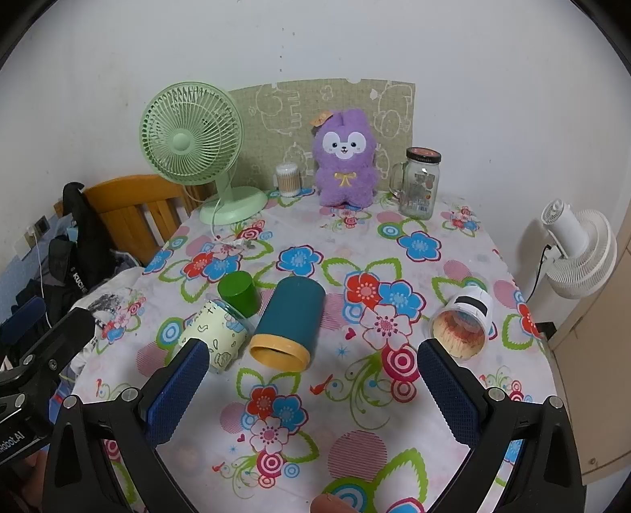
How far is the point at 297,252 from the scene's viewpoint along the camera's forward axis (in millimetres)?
428

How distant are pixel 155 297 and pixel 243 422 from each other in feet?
0.897

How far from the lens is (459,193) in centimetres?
57.8

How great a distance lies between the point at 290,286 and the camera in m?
0.295

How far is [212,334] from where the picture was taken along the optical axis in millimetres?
237

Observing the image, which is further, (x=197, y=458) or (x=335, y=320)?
(x=335, y=320)

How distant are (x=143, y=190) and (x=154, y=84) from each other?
34.1 centimetres

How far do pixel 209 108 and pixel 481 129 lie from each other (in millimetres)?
605

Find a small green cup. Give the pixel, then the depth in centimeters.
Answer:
[238,294], 29.9 centimeters

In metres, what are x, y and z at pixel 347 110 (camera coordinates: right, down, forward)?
(0.072, -0.329, 0.486)

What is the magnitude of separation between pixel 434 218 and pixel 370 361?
0.362 meters

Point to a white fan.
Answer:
(578, 252)

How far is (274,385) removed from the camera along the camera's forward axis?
0.813 feet

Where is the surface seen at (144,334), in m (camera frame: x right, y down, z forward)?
(-0.264, 0.117, 0.304)

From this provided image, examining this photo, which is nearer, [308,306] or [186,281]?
[308,306]

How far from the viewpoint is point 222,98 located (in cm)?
34.3

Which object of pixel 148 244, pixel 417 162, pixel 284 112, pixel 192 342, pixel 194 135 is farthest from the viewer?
pixel 148 244

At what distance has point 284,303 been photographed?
0.271 meters

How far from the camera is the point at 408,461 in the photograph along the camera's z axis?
166 mm
